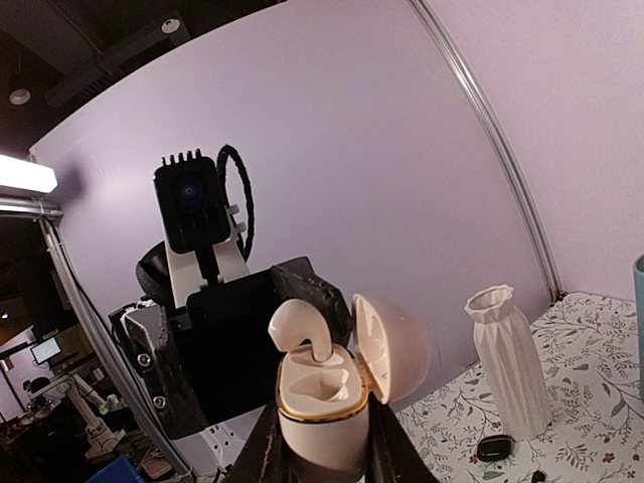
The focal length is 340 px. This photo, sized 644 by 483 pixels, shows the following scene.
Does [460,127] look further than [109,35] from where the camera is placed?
No

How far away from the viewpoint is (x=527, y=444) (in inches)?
15.11

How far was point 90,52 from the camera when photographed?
200.2cm

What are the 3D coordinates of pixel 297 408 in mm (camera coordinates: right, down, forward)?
(-6, 37, 70)

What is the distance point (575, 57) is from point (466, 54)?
12.17 inches

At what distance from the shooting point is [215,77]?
2.190ft

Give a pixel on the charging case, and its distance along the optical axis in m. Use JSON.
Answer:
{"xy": [320, 400], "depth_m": 0.072}

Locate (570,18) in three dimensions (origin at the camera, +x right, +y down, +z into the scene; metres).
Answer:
(0.405, -0.364, 0.379)

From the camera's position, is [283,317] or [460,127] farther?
[460,127]

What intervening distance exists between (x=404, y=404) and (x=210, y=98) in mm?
796

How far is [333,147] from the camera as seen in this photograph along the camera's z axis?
697mm

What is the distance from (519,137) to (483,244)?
0.262 metres

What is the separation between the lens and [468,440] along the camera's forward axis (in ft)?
1.524

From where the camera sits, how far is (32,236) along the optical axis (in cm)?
288.0

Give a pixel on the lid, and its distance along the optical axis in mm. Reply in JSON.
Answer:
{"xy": [392, 347], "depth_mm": 73}

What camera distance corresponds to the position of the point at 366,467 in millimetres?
67

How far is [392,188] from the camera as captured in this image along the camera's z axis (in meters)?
0.711

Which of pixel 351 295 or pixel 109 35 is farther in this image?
pixel 109 35

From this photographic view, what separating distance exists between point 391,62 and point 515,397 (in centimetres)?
70.8
